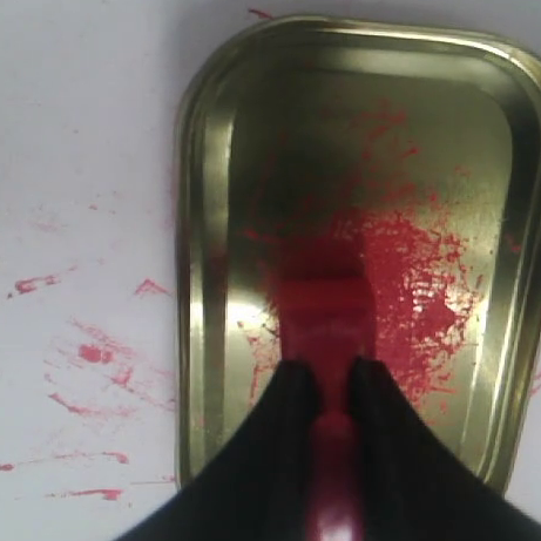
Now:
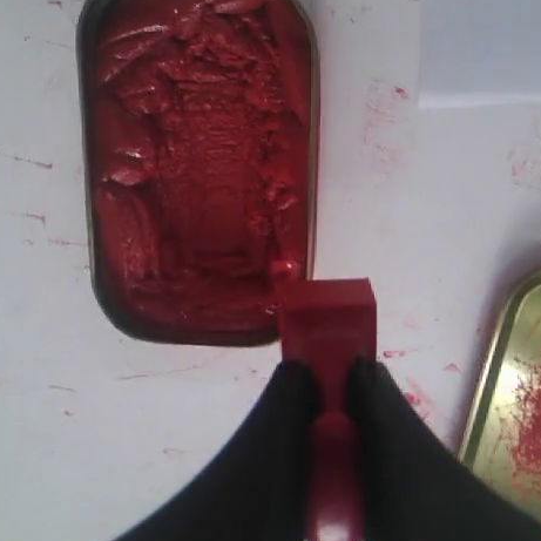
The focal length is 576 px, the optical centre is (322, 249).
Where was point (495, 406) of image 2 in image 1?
[236, 322]
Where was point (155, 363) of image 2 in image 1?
out of view
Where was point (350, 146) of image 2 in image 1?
out of view
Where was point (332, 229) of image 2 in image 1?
out of view
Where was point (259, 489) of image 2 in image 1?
on the gripper
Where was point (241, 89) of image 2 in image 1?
out of view
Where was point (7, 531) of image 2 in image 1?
out of view
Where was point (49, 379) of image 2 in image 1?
out of view
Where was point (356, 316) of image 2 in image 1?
moved
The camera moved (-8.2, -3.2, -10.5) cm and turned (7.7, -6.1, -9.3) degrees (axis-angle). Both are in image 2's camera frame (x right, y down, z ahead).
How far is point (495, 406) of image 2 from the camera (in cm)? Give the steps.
Same point in image 1: (236, 322)
Lens distortion: small
Corrected for the turn = (236, 322) rotated by (-7.7, 6.1, 9.3) degrees = (279, 391)
Parallax in x = 279 − 495 = -216 px
Pixels from centre = 279 − 322 = -43 px
Depth = (focal length × move right − pixels from centre × move ahead) ÷ parallax = (576 × (-8.2) − (-43) × (-10.5)) ÷ (-216) = (-4723.2 − 451.5) ÷ (-216) = -5174.7 ÷ (-216) = 24.0 cm
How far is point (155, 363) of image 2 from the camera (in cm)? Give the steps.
Same point in image 1: out of view, so can't triangulate
Estimated depth ≈ 25.0 cm
